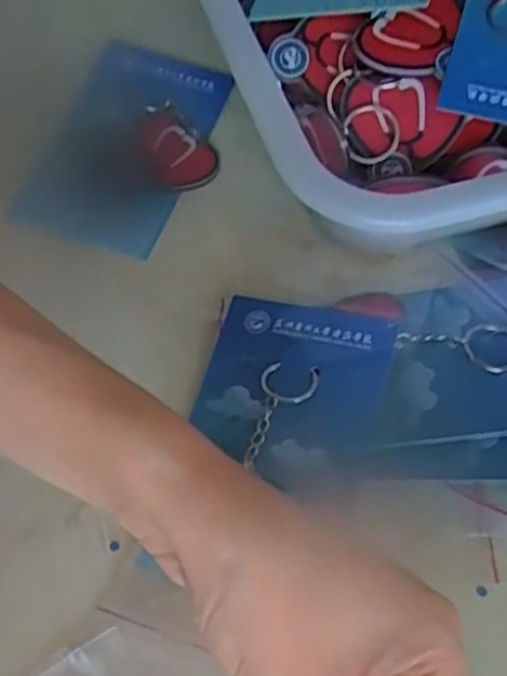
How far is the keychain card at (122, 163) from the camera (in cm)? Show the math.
Endpoints: (184, 60), (76, 242)
True size ~ 11.2 cm
Size in the image = sqrt((184 - 76)**2 + (242 - 60)**2) = 212 px
Focal length ~ 740 px
Distance = focal length * true size / size in the image = 740 * 11.2 / 212 = 39.1 cm
